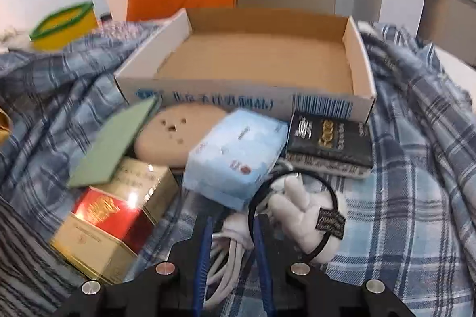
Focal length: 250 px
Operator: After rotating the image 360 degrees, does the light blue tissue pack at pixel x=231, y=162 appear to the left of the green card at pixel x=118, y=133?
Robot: No
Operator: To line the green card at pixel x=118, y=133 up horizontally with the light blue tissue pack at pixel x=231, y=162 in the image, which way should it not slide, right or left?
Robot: Left
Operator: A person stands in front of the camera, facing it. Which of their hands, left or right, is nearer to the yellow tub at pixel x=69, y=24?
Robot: Right
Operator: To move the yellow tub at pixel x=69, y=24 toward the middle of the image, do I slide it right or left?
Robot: Right
